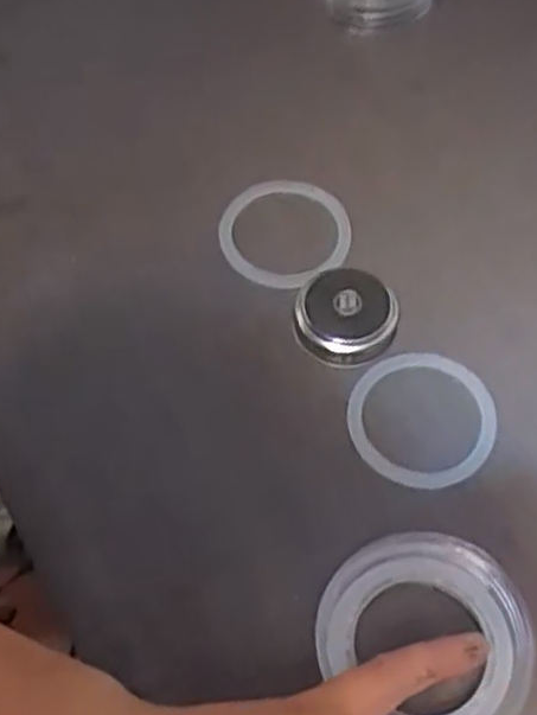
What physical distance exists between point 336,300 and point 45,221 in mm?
141

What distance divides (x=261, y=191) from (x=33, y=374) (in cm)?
13.3

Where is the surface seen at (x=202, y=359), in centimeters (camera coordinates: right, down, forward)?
(-2.7, 0.1, 37.1)

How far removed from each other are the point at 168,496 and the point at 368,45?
0.275 m

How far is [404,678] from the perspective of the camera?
0.272 metres

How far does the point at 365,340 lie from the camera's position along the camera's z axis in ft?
1.214

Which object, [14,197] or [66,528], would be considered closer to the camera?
[66,528]

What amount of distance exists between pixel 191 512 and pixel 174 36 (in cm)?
33.7

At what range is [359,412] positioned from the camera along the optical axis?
361 mm

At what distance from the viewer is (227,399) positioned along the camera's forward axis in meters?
0.364

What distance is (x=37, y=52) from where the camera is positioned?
1.594 feet

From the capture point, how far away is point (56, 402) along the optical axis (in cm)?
35.7

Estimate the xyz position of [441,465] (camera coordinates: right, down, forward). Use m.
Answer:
(0.067, 0.042, 0.349)

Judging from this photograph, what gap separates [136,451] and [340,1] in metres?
0.270

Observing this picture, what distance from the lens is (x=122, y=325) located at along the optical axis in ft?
1.234

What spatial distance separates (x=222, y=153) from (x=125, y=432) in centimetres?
14.8

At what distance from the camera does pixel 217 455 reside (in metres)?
0.349

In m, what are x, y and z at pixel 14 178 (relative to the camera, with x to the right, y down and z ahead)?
(-0.117, -0.083, 0.414)

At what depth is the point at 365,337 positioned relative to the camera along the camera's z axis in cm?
37.0
